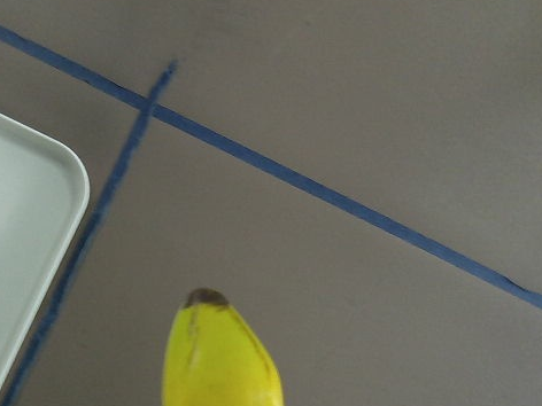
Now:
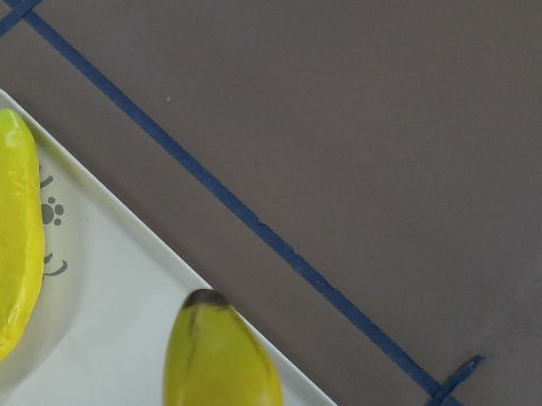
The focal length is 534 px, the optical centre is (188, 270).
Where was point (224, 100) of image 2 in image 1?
out of view
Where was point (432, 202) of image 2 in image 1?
out of view
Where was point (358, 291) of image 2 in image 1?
[51, 37]
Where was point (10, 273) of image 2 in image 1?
out of view
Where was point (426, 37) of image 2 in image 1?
out of view
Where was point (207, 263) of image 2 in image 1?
out of view
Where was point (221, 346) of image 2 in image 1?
moved
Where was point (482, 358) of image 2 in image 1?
[178, 64]
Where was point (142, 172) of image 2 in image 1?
out of view
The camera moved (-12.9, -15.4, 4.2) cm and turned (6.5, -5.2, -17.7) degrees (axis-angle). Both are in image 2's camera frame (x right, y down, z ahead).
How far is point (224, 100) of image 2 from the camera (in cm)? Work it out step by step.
Same point in image 1: out of view, so can't triangulate
Depth by eye ≈ 38.4 cm
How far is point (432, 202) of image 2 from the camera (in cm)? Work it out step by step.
Same point in image 1: out of view, so can't triangulate
Depth by eye ≈ 37.3 cm
